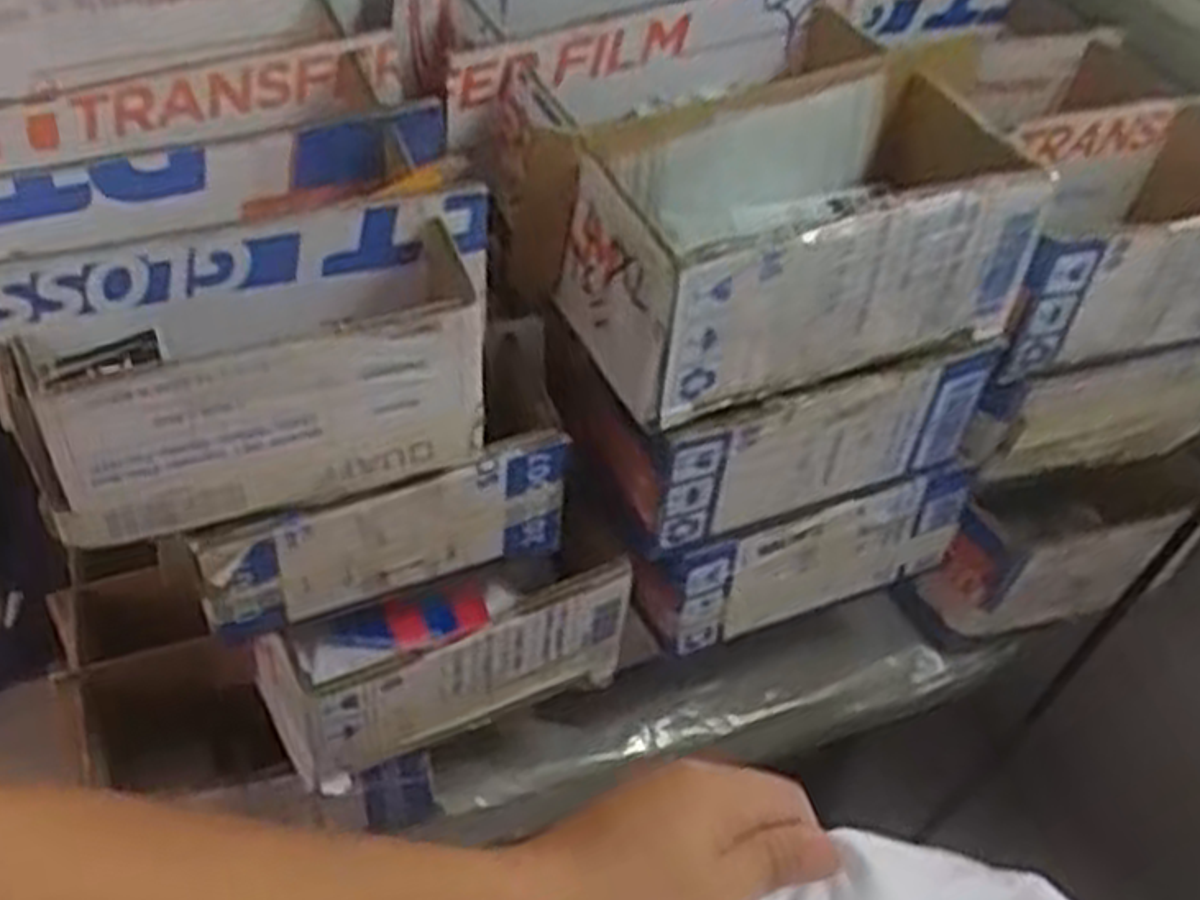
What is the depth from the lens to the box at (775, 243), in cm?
49.3
